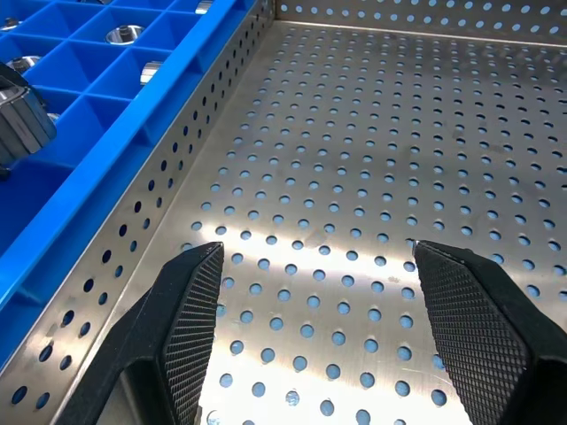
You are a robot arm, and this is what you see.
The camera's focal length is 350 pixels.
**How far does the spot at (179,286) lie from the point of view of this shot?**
0.072 meters.

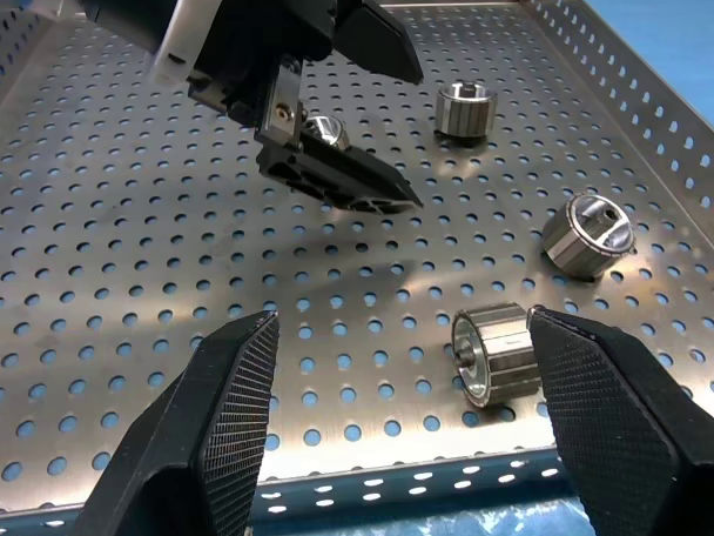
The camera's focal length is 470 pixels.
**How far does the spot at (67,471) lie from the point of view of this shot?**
0.160 meters.

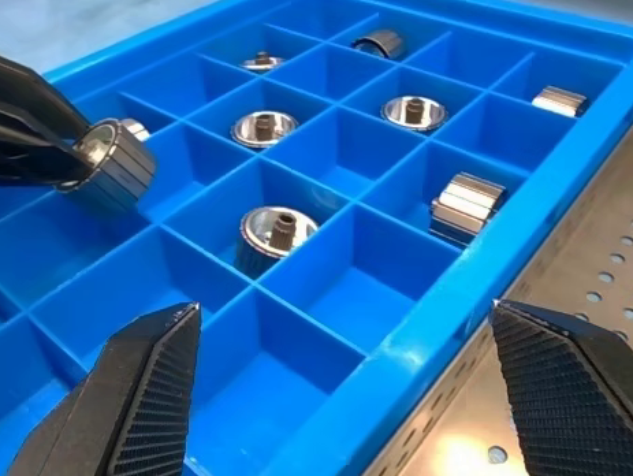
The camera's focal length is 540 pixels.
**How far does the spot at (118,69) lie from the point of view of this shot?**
0.285 meters.

